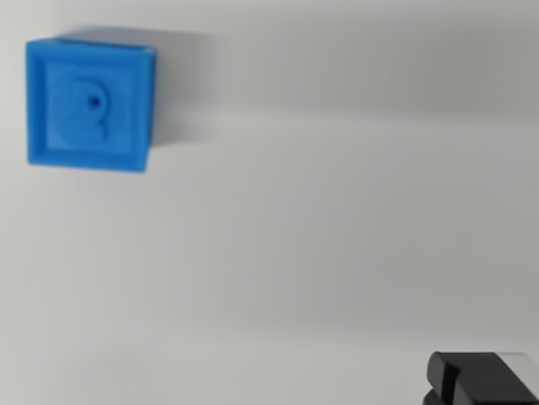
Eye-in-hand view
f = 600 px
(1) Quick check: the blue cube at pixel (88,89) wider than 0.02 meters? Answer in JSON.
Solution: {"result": true}
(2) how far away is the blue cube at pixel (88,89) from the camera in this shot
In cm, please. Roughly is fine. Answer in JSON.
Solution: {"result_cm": 27}
